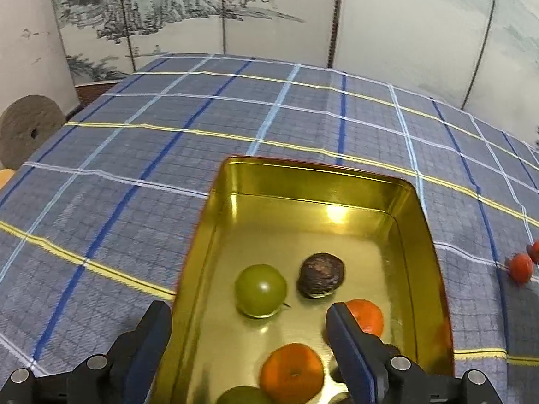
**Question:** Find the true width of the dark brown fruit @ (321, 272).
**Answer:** 3.4 centimetres.

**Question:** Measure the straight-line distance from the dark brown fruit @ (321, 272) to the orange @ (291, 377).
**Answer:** 8.3 centimetres.

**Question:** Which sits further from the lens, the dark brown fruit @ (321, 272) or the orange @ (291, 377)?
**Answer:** The dark brown fruit.

